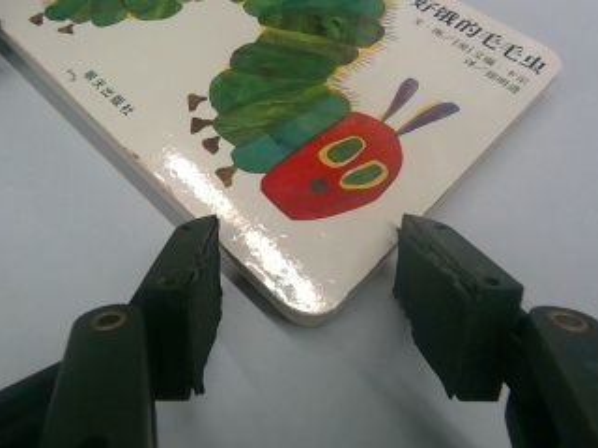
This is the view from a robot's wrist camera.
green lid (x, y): not in frame
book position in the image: (299, 159)
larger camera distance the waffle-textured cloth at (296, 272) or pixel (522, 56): not in frame
